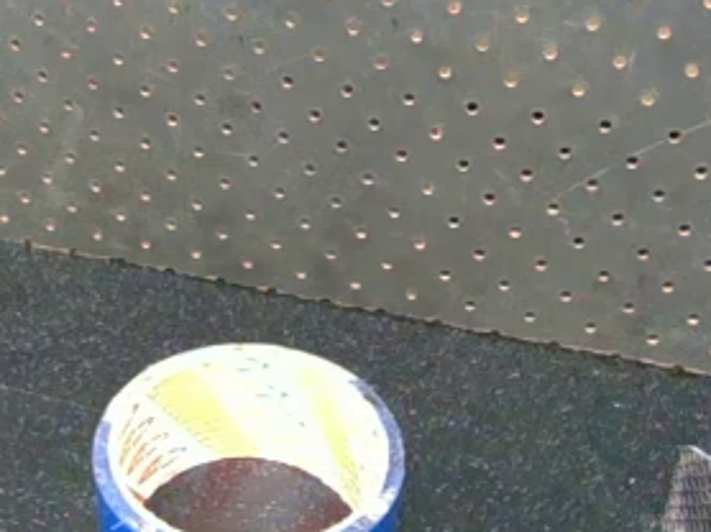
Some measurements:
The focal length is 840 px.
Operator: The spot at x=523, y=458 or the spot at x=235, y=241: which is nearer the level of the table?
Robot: spot at x=523, y=458
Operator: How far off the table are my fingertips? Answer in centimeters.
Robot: 16.1
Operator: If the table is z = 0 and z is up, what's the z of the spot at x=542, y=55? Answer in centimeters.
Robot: 12.9
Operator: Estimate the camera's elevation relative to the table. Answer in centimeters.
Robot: 23.7
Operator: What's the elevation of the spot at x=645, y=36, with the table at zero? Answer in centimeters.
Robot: 14.1
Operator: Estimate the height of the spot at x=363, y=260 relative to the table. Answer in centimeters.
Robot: 2.5
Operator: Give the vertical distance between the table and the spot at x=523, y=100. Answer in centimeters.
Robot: 11.0
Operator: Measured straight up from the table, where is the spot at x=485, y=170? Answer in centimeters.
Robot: 7.8
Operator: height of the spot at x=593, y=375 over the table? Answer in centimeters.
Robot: 0.0
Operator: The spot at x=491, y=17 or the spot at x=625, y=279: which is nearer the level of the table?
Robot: spot at x=625, y=279
